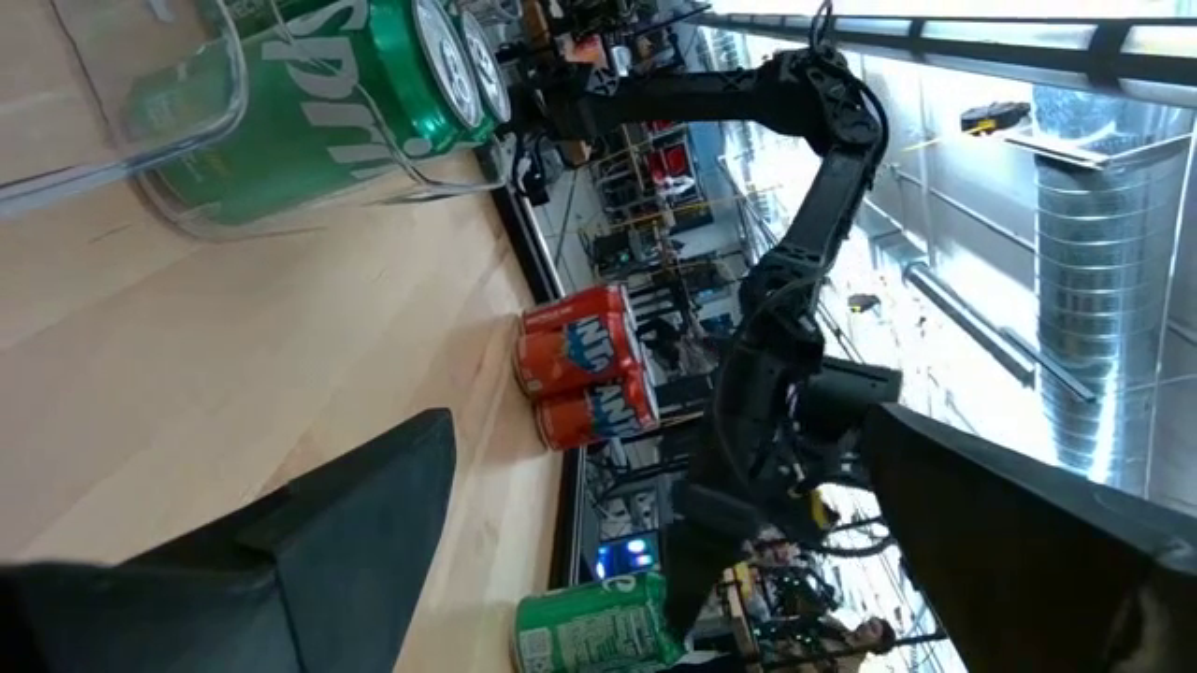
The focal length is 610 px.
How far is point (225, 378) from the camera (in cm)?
25.6
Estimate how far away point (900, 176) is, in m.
4.660
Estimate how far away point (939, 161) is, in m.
4.158
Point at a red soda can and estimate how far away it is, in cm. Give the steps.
Location: (575, 356)
Edge pixels: (567, 324), (582, 386)
Apparent size = sqrt((582 - 567)**2 + (386 - 324)**2) = 64 px
Physical size ~ 7.1 cm
Distance = focal length * physical size / apparent size = 610 * 7.1 / 64 = 67.7 cm
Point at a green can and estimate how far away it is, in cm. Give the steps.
Location: (588, 627)
Edge pixels: (515, 642), (662, 618)
Apparent size = sqrt((662 - 515)**2 + (642 - 618)**2) = 149 px
Physical size ~ 11.2 cm
Distance = focal length * physical size / apparent size = 610 * 11.2 / 149 = 45.9 cm
